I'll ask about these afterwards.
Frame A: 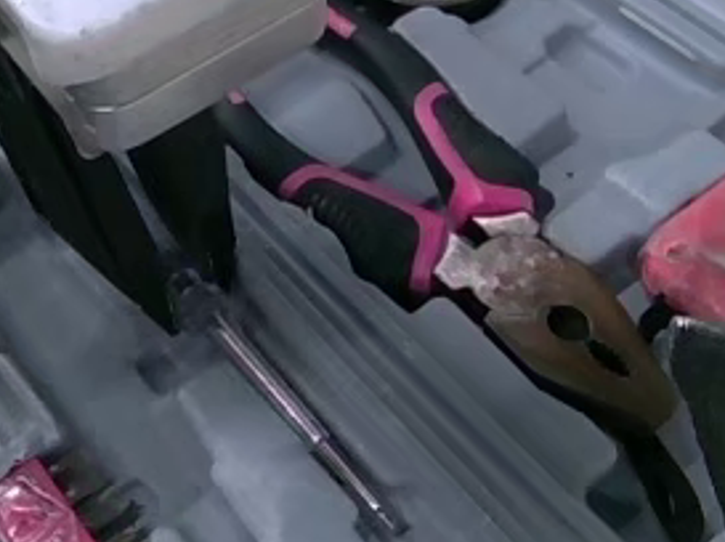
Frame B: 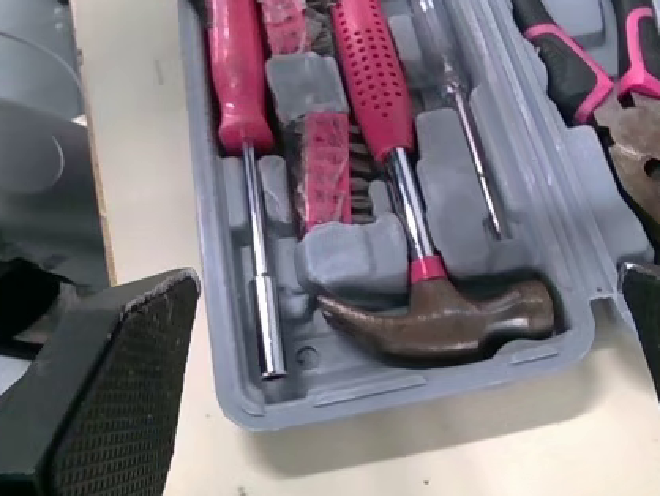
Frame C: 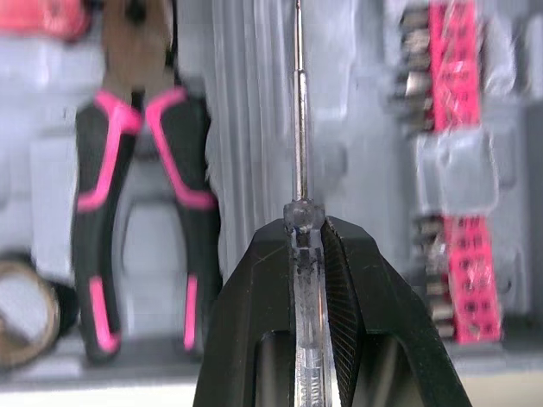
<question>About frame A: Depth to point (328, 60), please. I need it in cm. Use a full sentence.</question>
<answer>Seen from the camera, point (328, 60) lies at a depth of 28.9 centimetres.</answer>
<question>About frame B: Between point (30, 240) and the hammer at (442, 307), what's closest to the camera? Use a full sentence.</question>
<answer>Looking at point (30, 240) and the hammer at (442, 307), the camera sits closer to the hammer at (442, 307).</answer>
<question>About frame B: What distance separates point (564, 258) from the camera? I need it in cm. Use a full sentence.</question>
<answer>The camera's distance to point (564, 258) comes out to 20.3 centimetres.</answer>
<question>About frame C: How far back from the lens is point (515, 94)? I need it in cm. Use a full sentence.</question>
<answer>The camera's distance to point (515, 94) comes out to 13.1 centimetres.</answer>
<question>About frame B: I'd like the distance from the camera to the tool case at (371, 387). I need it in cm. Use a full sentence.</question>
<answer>The range from the camera to the tool case at (371, 387) is 19.2 centimetres.</answer>
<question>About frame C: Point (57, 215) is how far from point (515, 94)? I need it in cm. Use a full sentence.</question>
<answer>Measured point to point, point (515, 94) and point (57, 215) are 18.6 centimetres apart.</answer>
